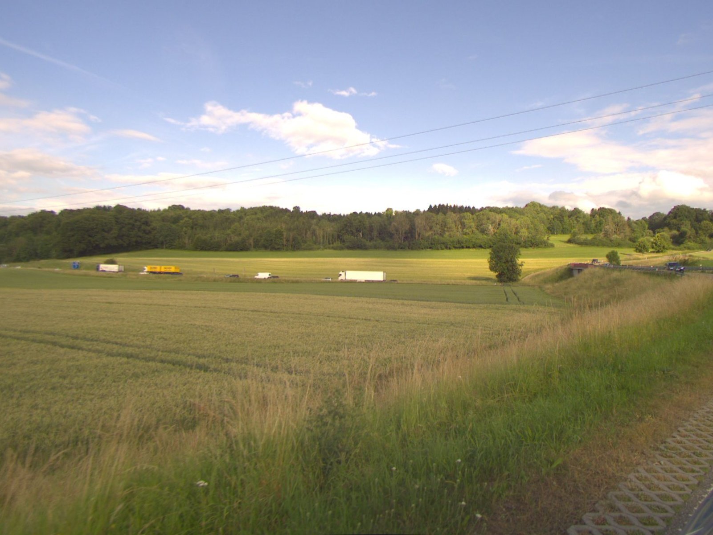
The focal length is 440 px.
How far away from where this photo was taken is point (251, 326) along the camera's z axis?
3269cm

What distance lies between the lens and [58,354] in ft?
71.0

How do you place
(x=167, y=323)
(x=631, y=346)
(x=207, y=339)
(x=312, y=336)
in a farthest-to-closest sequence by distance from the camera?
(x=167, y=323)
(x=312, y=336)
(x=207, y=339)
(x=631, y=346)

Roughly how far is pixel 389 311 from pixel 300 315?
1281 cm

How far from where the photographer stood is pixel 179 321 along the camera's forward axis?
34.1 meters

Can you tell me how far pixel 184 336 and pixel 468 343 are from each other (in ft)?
57.1

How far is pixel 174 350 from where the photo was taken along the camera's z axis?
2369 cm

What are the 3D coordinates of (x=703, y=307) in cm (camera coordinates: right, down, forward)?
(1257, 141, 1539)

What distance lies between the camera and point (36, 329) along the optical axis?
28.2m

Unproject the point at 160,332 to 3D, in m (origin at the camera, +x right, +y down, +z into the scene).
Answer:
(-12.20, 3.91, 28.32)

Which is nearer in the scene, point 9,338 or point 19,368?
point 19,368

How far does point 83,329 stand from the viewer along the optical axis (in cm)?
2820

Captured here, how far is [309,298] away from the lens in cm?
6484

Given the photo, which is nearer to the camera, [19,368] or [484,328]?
[19,368]

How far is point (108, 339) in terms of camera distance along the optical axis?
25.5 meters

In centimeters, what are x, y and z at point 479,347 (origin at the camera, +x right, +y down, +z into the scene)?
(742, 461, 2631)

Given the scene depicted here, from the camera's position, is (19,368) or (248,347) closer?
(19,368)

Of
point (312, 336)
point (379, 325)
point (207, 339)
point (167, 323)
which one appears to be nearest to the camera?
point (207, 339)

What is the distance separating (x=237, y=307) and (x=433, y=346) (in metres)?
27.4

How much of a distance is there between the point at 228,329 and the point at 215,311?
459 inches

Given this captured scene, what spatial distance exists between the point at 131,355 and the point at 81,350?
2.30 meters

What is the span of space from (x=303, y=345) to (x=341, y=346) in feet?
7.12

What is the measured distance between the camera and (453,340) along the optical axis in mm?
28756
